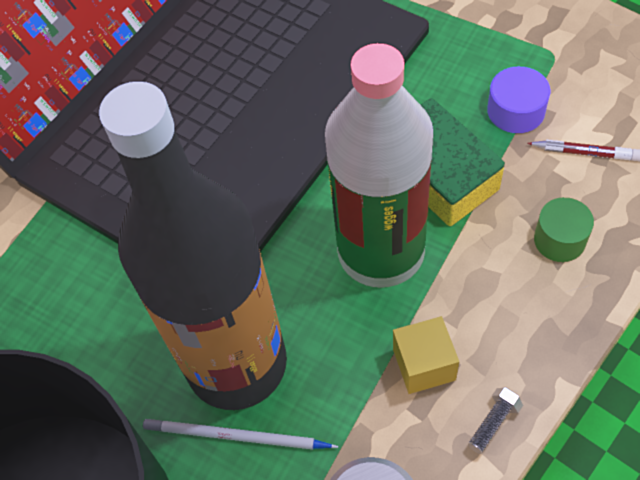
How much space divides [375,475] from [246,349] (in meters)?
0.126

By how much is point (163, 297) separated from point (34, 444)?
22.5 centimetres

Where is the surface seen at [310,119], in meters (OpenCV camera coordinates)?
(-0.008, -0.101, 0.745)

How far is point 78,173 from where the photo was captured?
2.403 ft

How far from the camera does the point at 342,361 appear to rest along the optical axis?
2.127ft

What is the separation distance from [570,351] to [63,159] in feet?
1.427

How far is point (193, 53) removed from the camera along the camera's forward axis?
0.790 m

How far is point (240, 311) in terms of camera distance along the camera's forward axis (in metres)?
0.514

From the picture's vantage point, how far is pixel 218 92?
2.508ft

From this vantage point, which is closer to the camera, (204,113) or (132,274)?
(132,274)

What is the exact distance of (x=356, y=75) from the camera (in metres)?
0.501

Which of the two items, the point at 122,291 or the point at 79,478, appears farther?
the point at 122,291

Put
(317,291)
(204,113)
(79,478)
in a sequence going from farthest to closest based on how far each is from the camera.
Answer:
(204,113), (317,291), (79,478)

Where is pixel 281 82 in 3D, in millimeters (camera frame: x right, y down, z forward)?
(-33, -137, 766)

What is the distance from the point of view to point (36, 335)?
0.676 meters

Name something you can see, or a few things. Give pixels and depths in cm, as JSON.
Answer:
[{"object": "cylinder", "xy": [563, 229], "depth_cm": 65.7}, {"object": "bolt", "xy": [495, 418], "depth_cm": 60.7}]

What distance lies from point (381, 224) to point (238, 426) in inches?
7.01

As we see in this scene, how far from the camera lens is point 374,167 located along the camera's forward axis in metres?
0.541
